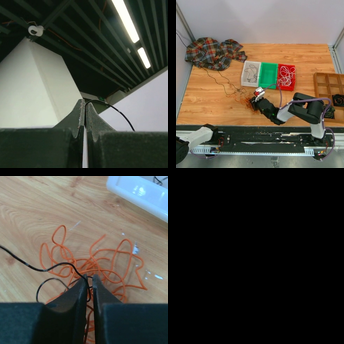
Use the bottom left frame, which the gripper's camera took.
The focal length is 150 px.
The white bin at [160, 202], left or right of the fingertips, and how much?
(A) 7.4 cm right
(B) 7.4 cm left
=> (A) 7.4 cm right
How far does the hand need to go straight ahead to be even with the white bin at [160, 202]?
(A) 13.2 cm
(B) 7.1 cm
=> (B) 7.1 cm
